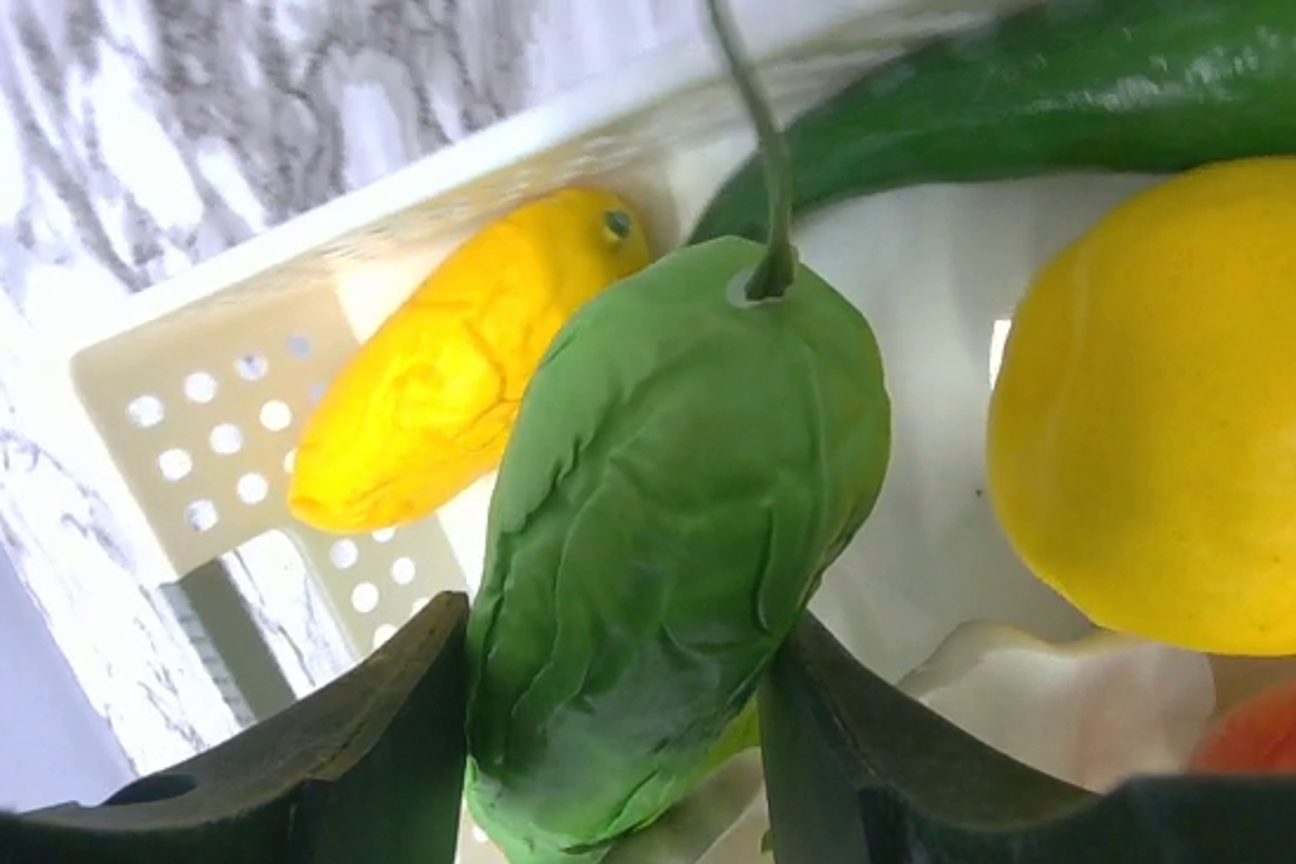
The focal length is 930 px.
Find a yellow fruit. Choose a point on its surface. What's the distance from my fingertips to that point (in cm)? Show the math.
Where the fingertips would meet: at (623, 617), depth ≈ 14.9 cm
Yellow fruit: at (1202, 396), depth ≈ 11.2 cm
Forward = object depth − fingertip depth = 11.2 − 14.9 = -3.7 cm
Right of the fingertips ≈ 7.2 cm
Down from the fingertips ≈ -3.2 cm
Distance = √(forward² + right² + down²) = √((-3.7)² + 7.2² + (-3.2)²) = 8.7 cm
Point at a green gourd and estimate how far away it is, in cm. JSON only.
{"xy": [698, 453], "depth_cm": 10.6}
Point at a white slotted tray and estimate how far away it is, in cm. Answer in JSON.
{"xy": [196, 394], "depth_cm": 23.6}
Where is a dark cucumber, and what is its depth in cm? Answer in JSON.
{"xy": [1271, 55], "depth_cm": 12.3}
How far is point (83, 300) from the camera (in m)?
0.35
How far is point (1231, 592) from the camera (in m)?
0.12
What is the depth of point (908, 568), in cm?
21.7
